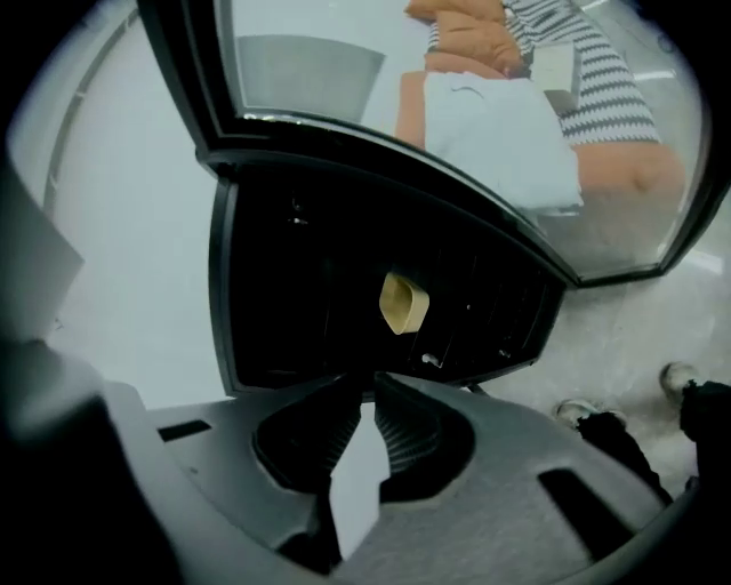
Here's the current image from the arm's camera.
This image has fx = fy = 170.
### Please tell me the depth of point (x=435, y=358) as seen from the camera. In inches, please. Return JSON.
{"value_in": 16}

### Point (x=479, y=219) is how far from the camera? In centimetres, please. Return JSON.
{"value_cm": 20}

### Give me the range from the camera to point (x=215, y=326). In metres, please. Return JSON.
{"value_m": 0.20}

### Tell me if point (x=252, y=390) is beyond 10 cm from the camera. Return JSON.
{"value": true}

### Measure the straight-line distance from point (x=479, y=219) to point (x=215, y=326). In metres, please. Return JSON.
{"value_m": 0.40}

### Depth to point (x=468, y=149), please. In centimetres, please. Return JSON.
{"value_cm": 23}

